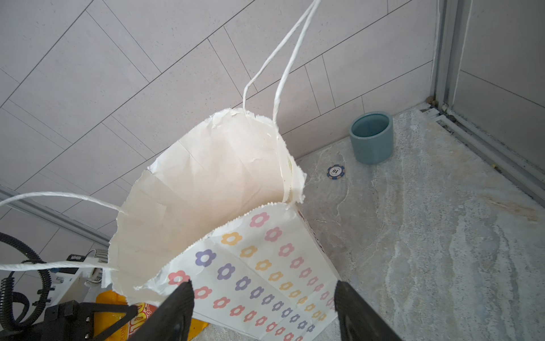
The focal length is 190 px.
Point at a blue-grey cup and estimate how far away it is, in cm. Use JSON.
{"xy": [371, 137], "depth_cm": 35.5}
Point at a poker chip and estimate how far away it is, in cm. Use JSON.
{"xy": [335, 172], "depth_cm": 43.8}
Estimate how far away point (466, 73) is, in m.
0.374
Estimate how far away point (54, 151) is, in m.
0.524
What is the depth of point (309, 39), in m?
0.373
